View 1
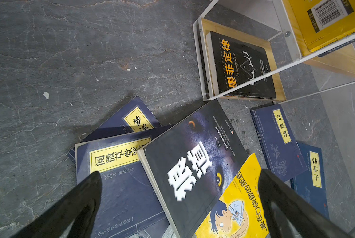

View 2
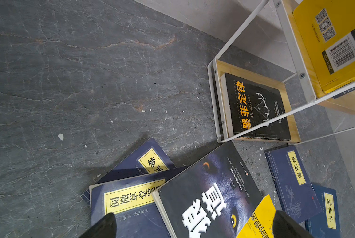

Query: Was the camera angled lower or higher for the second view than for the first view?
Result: Higher
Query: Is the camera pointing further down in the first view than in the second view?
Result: Yes
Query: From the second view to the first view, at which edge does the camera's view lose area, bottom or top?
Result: Top
